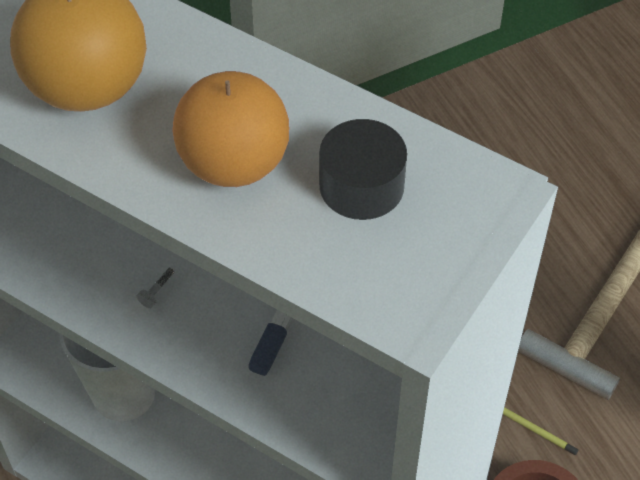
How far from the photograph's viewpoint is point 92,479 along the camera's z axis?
54.01 inches

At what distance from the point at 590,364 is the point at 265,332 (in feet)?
1.878

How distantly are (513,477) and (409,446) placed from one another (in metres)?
0.562

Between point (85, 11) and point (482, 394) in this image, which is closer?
point (85, 11)

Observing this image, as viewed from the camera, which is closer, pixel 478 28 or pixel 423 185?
pixel 423 185

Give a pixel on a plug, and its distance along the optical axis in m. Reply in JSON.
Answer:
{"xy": [270, 344], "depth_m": 0.967}

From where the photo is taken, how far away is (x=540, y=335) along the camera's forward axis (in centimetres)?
146.5

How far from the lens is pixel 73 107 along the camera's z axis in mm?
806

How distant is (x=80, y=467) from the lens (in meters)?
1.379

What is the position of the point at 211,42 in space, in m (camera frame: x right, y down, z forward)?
(-0.070, -0.127, 0.868)

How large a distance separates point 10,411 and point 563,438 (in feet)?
1.860

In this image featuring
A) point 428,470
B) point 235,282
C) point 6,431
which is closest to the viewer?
point 235,282

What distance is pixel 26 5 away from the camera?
2.609ft

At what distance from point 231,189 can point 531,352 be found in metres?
0.726

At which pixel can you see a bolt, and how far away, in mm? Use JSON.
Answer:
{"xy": [150, 294], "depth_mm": 990}

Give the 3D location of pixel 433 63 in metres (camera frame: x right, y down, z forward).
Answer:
(0.236, -0.367, 2.814)

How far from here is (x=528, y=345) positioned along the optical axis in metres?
1.454

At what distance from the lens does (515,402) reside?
1.441 m

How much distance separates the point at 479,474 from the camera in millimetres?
1089
